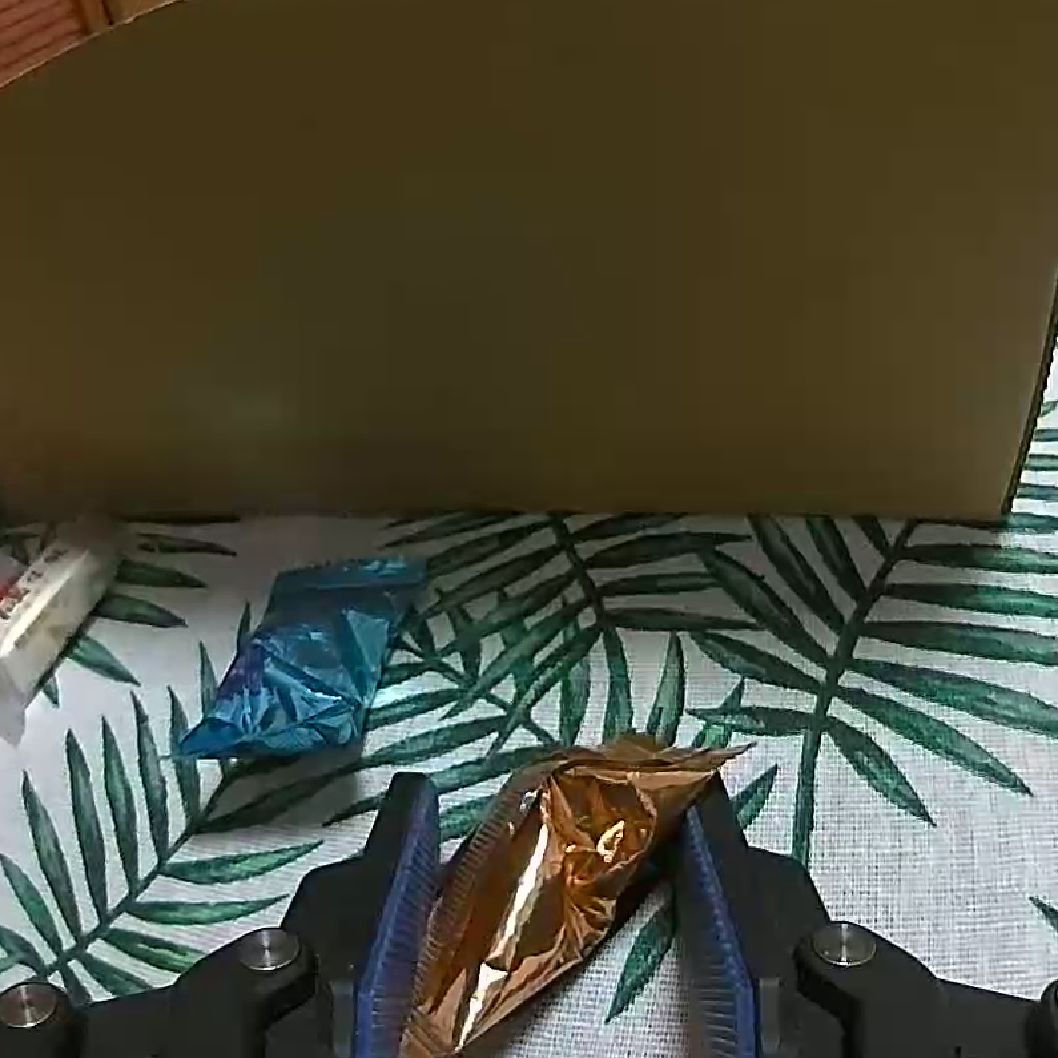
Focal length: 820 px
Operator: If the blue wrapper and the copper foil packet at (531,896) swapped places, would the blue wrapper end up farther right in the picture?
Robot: yes
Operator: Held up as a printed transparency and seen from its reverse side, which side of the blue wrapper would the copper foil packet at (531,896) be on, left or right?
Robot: left
